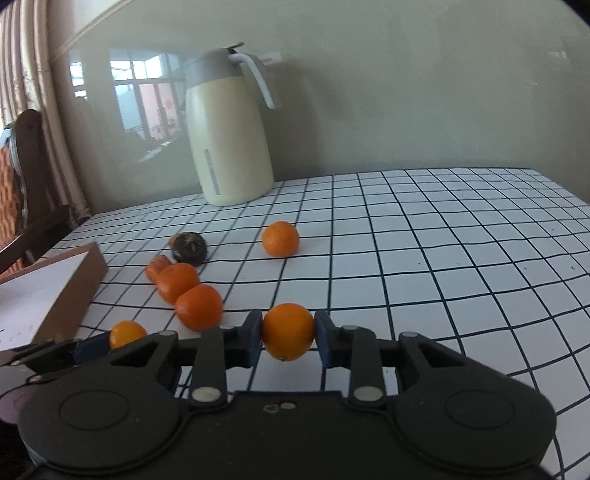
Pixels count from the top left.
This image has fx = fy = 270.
Give me the range from the camera to the surface at (166, 355).
Answer: 2.9 in
the surface at (292, 155) further from lens than the surface at (151, 267)
Answer: yes
Which one is farther, camera-wise: the surface at (64, 210) or the surface at (442, 254)?
Answer: the surface at (64, 210)
